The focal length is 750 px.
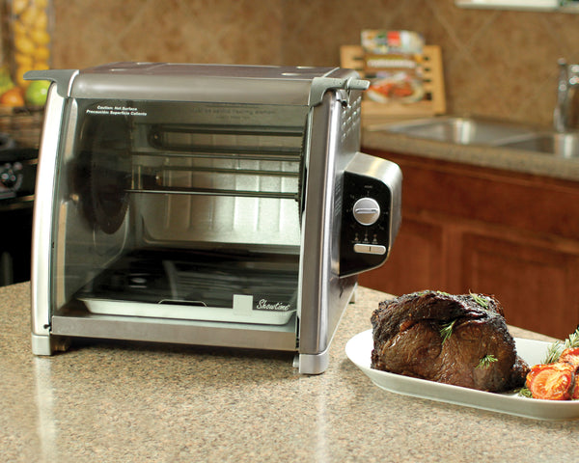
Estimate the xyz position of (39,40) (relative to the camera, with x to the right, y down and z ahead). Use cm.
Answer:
(-77, -59, 229)

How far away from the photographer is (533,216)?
2004 millimetres

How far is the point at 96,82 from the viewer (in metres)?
0.95

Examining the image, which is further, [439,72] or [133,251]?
[439,72]

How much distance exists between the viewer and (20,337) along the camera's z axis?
1033 mm

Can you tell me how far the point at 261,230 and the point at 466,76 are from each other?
1.81 m

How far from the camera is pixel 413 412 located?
842mm

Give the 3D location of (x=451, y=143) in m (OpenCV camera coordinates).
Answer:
(0.46, -0.25, 2.15)

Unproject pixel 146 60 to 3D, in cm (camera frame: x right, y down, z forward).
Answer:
(-53, -64, 279)

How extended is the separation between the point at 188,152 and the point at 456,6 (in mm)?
1922

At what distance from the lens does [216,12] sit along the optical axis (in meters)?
2.94

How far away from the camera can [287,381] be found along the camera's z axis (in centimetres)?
92

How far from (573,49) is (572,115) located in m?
0.21

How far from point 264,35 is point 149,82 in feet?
7.52

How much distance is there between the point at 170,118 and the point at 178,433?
45cm

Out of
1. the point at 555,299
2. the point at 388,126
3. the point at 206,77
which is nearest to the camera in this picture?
the point at 206,77

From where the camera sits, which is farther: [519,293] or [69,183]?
[519,293]

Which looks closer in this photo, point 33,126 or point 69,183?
point 69,183

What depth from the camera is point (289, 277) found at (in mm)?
1039

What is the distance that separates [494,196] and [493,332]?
4.27 ft

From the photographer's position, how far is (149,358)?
98 cm

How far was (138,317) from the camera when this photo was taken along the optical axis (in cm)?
97

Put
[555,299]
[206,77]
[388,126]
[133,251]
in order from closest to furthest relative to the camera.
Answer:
[206,77], [133,251], [555,299], [388,126]
